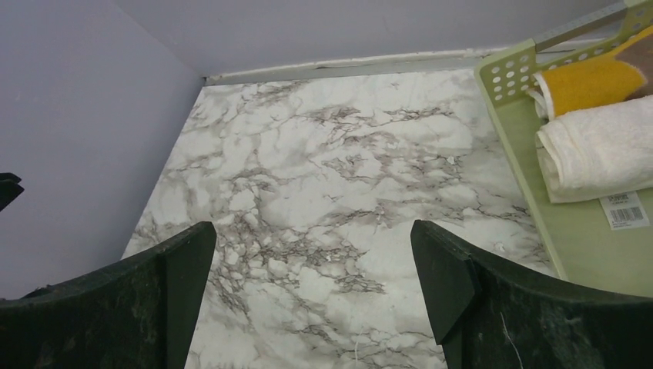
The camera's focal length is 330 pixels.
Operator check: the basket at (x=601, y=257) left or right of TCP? right
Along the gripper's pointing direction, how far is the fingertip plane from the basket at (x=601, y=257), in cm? 6.5 cm
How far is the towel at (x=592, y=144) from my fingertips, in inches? 11.5 in
